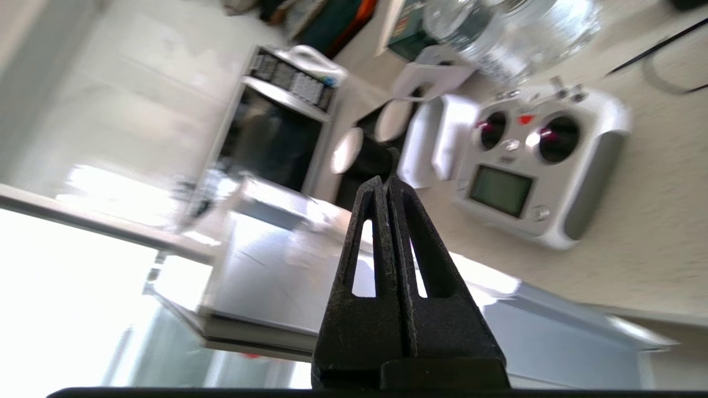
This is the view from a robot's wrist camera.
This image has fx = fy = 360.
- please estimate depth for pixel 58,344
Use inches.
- 21.0 in.
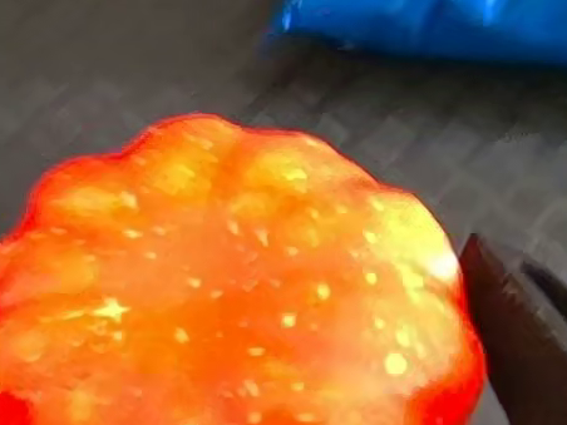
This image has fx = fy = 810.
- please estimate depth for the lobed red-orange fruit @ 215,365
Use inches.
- 3.8 in.
